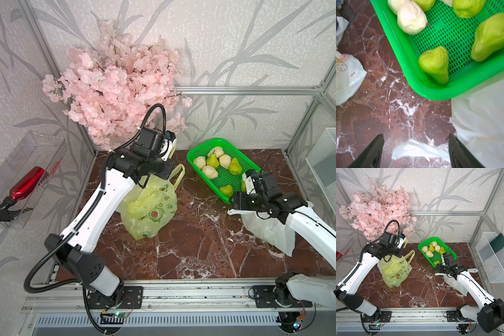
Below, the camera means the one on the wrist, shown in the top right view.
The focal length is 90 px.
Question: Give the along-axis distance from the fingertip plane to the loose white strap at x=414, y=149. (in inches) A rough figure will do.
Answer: 4

